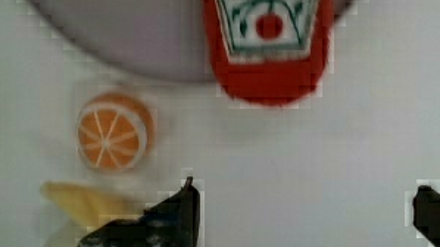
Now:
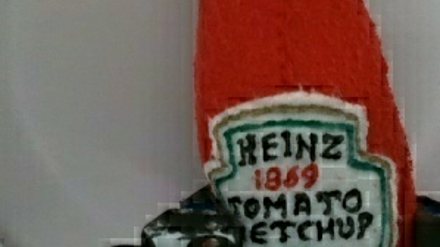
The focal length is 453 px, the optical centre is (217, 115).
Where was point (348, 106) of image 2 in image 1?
out of view
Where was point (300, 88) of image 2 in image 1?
out of view
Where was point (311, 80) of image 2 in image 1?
out of view
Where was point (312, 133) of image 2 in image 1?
out of view
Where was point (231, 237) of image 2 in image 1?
on the gripper
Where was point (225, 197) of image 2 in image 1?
moved
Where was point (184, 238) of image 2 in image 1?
on the gripper
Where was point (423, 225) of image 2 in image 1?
on the gripper
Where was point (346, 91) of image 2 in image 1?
out of view
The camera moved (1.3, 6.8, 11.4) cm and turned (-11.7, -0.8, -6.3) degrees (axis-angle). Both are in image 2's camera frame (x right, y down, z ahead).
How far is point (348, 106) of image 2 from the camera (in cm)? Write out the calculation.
Match in image 1: out of view, so can't triangulate
Depth by eye ≈ 13.5 cm
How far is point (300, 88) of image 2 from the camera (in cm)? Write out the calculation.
Match in image 1: out of view, so can't triangulate
Depth by eye ≈ 13.3 cm
